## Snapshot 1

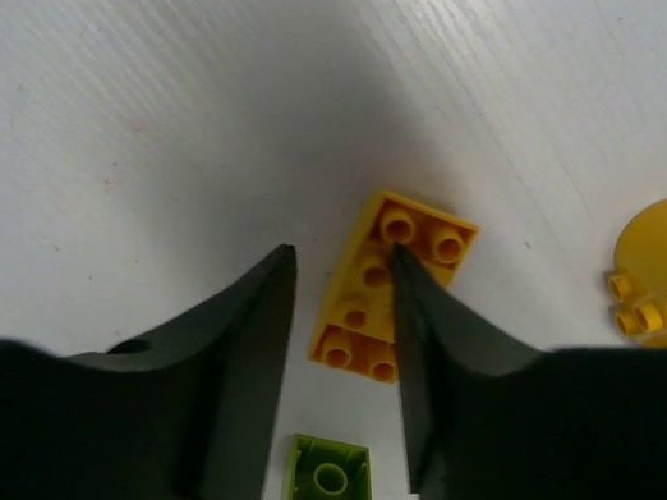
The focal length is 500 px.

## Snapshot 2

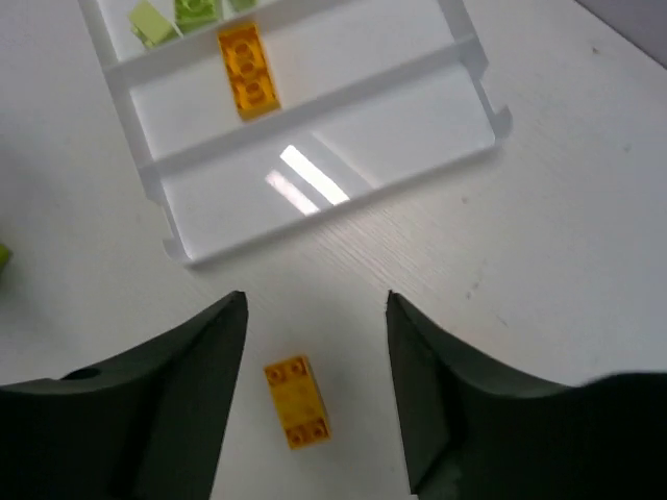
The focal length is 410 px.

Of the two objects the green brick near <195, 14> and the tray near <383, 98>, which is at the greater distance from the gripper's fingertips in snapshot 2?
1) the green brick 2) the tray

1)

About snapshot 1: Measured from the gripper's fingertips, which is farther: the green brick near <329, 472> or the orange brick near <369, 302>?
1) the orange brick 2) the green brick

2)

